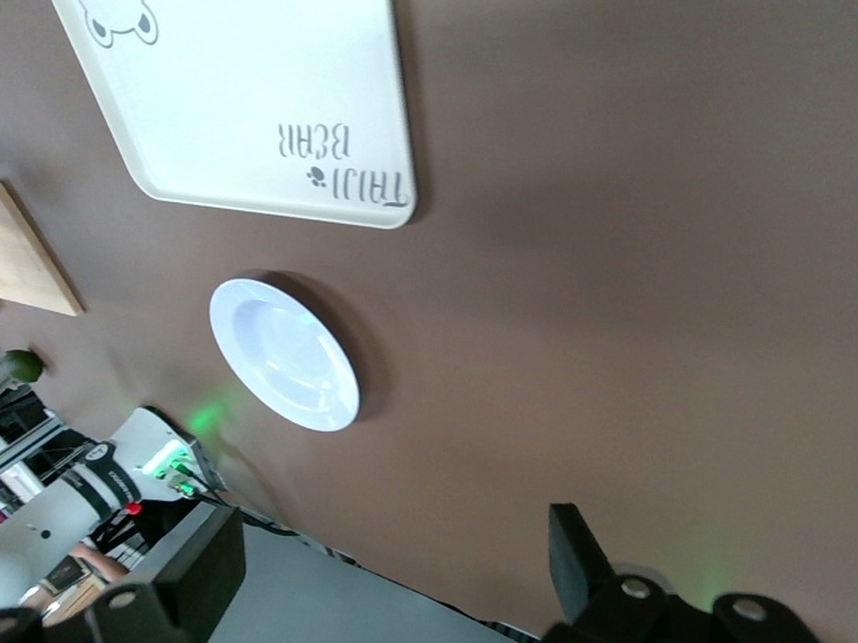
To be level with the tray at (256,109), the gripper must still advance 32.3cm.
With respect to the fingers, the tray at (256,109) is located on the left.
